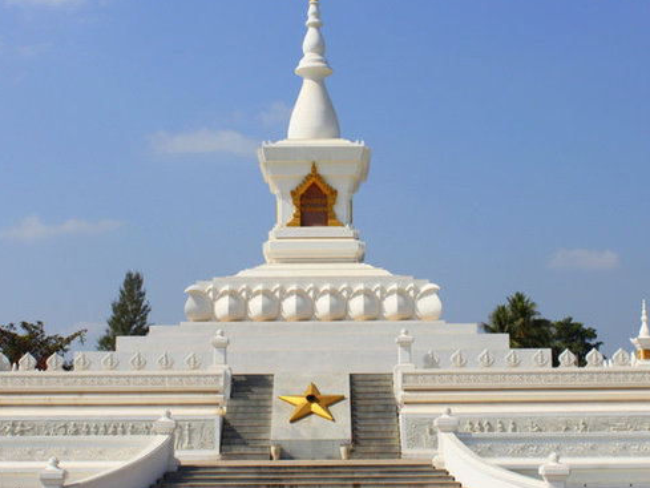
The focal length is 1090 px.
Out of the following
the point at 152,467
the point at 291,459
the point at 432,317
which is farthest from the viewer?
the point at 432,317

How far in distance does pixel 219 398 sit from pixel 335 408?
111 inches

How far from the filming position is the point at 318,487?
20117 millimetres

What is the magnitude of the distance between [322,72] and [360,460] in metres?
19.6

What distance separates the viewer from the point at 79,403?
1064 inches

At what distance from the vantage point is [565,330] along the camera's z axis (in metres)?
63.7

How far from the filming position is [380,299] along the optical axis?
33064 mm

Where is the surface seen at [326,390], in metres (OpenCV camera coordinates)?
(0.03, 3.57, 26.69)

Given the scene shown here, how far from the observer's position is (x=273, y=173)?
123 feet

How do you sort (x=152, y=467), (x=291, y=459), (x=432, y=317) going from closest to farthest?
(x=152, y=467) → (x=291, y=459) → (x=432, y=317)

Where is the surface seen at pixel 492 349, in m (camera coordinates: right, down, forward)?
(4.65, 2.92, 30.31)

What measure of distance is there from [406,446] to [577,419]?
3829 mm

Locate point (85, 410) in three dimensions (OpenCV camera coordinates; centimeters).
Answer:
(-589, 409, 2690)

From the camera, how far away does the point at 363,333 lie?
31.6m

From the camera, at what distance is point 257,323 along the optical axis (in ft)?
105

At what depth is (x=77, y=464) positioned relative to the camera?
21.5 metres

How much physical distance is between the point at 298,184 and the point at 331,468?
58.0 feet

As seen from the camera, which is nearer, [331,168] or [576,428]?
[576,428]

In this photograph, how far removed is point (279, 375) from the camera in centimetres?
2752

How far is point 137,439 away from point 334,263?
15.3m

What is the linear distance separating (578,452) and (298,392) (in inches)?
311

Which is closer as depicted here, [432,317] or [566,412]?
[566,412]
